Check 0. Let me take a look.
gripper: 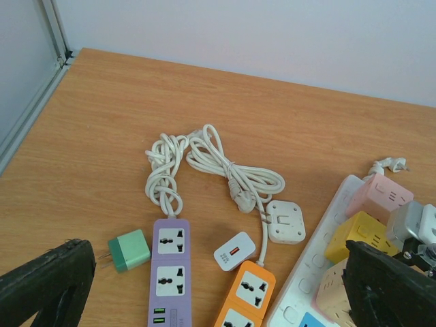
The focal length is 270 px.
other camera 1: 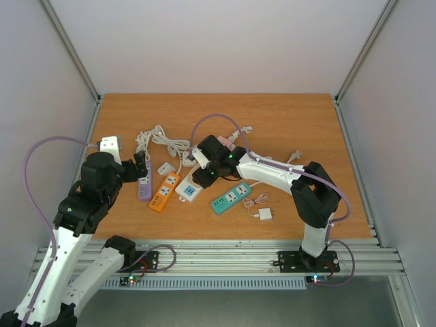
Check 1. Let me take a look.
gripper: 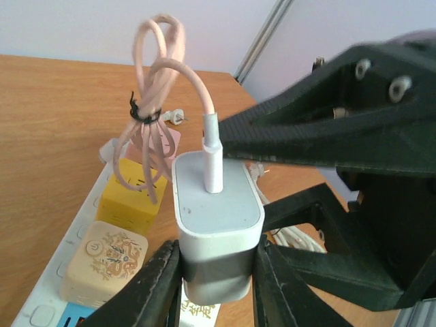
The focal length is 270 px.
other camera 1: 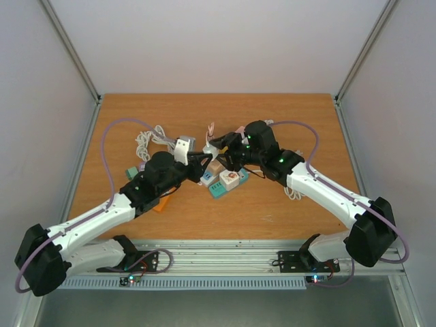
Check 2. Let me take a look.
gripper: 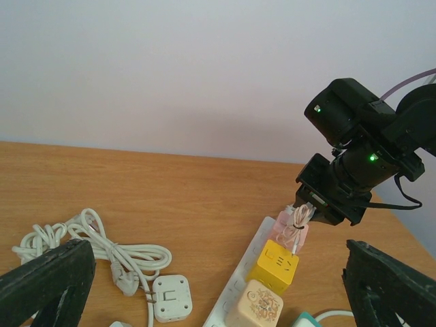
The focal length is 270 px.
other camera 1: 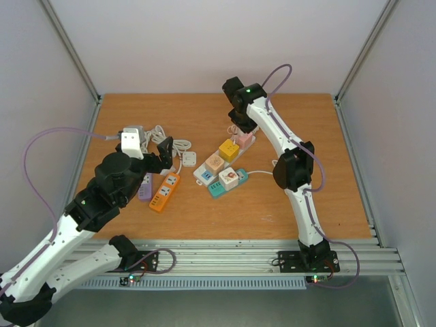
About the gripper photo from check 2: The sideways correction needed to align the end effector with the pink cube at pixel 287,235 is 12.0 centimetres to the right.
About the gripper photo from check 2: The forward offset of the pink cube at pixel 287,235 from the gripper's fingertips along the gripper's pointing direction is 29.2 centimetres.
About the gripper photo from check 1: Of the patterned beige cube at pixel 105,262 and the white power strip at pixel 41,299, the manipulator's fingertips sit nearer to the patterned beige cube.
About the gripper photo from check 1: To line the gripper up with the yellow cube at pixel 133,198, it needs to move 8.9 centimetres to the left.
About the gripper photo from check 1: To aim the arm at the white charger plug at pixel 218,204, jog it 0.0 centimetres to the right and 2.4 centimetres up.
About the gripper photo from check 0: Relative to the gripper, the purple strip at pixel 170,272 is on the left.
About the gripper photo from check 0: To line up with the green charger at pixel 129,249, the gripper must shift left.
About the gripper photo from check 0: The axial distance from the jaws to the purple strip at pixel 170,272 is 16.1 centimetres.
